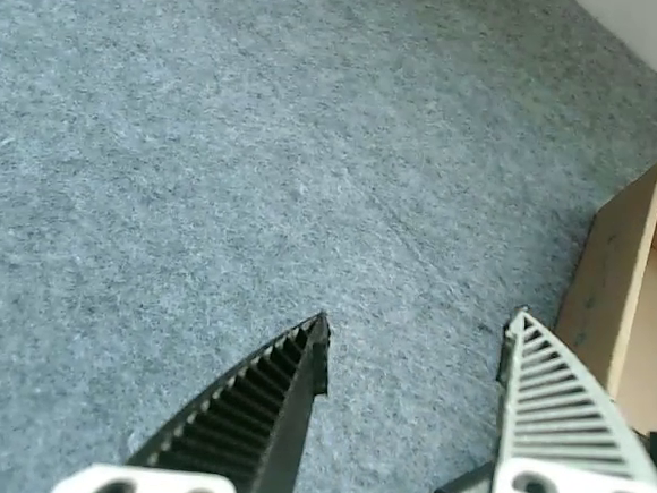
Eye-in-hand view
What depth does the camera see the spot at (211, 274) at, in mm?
~222 mm

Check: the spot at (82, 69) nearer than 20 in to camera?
yes

